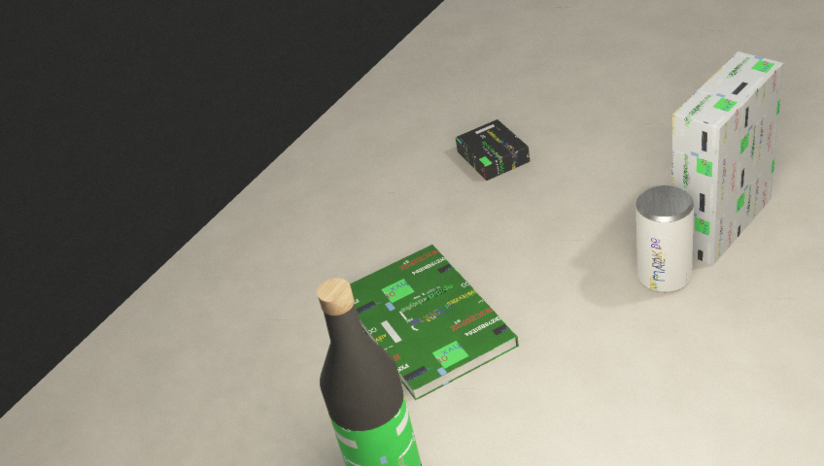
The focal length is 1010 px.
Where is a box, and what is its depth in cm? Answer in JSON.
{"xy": [493, 149], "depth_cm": 147.3}
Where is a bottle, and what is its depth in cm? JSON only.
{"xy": [362, 388], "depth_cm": 93.5}
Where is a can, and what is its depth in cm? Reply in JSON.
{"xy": [665, 238], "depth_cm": 118.2}
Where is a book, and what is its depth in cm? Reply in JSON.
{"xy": [429, 320], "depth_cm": 124.5}
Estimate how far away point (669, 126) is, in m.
1.496
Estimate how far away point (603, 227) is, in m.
1.351
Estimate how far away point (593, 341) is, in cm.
120.3
